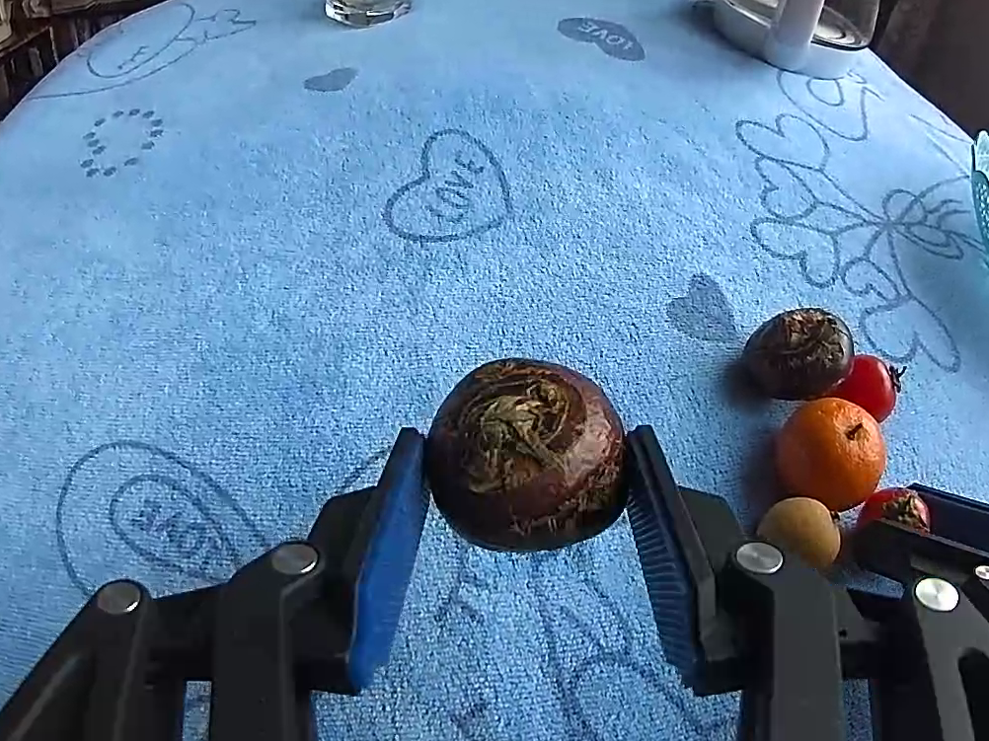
Operator: To slide the blue towel cloth at <235, 250> away from the centre of the photo, which side of it should I push, right or left?
[A] right
[B] left
Robot: [A] right
Operator: With the camera held level facing north, which way from centre lies the blue towel cloth at <235, 250>, west or east?
[A] east
[B] west
Robot: [B] west
